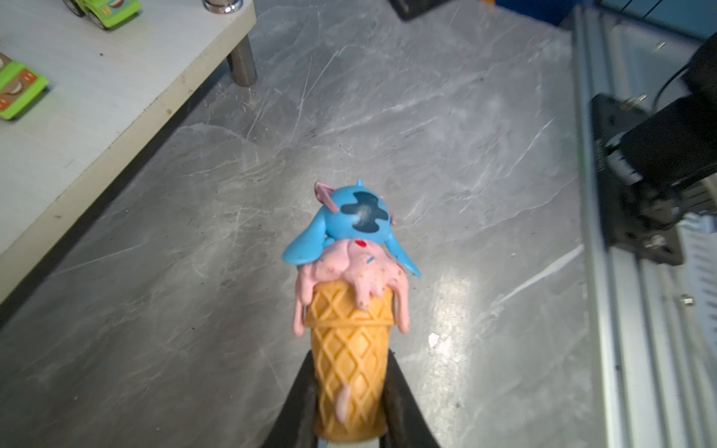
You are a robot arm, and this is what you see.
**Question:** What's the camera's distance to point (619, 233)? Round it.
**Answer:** Approximately 24 cm

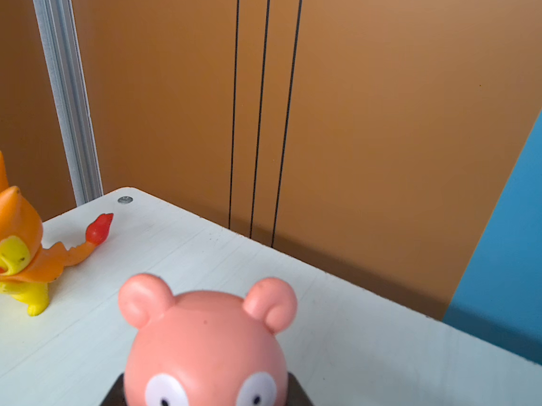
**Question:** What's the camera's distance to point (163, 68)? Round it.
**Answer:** Approximately 43 cm

